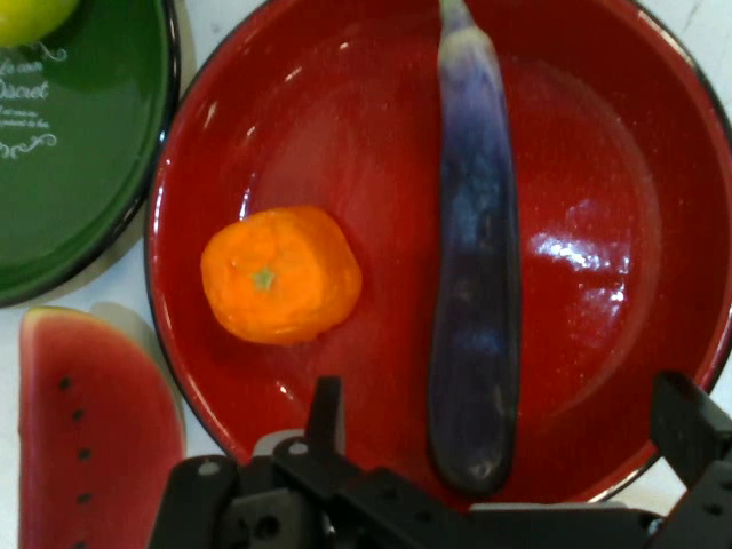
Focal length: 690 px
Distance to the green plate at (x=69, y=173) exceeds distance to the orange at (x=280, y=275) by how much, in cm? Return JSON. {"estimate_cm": 7.4}
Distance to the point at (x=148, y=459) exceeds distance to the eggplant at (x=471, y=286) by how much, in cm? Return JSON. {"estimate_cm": 4.4}
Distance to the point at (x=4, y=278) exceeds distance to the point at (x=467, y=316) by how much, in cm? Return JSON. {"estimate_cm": 7.7}
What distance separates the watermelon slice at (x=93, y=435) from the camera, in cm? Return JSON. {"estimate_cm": 29.4}
